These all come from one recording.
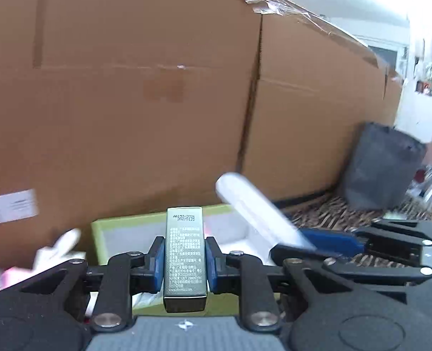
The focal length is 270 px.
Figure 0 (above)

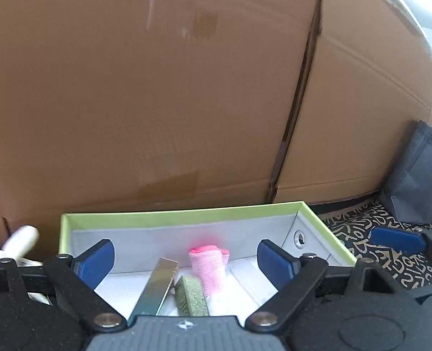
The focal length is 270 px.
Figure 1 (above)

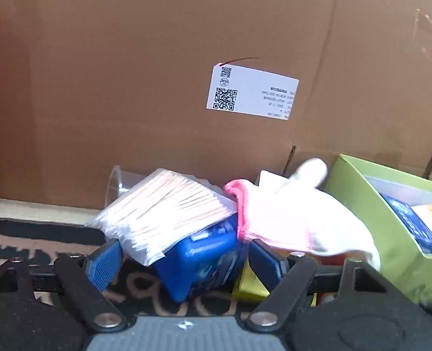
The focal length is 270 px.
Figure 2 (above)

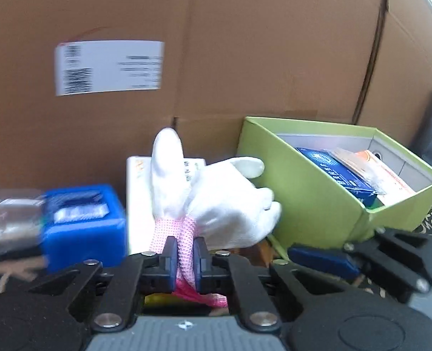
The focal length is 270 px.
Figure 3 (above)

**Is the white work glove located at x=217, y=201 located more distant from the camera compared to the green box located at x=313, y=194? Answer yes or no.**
no

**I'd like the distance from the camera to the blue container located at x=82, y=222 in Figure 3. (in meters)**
0.132m

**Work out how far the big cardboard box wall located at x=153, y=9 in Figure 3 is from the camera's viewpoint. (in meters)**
0.174m

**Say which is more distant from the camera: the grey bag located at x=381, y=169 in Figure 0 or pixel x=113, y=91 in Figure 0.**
the grey bag located at x=381, y=169 in Figure 0

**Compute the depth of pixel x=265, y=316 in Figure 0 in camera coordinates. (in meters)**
0.062m

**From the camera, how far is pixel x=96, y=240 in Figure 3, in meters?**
0.136m

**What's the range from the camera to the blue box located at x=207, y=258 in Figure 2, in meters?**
0.161m

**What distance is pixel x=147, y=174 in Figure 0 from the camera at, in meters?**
0.386m

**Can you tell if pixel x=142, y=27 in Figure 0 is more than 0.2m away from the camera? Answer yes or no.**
yes

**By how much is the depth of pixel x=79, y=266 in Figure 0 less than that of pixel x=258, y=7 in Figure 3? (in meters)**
0.133m

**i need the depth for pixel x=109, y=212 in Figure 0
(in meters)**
0.369m

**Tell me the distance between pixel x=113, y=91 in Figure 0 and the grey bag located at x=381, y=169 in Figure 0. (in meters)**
0.725m

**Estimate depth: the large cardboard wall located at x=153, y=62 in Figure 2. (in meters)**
0.186m

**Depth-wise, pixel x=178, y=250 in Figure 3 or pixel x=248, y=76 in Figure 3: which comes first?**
pixel x=178, y=250 in Figure 3

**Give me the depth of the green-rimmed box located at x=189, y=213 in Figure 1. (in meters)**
0.267m

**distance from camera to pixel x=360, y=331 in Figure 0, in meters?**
0.051m

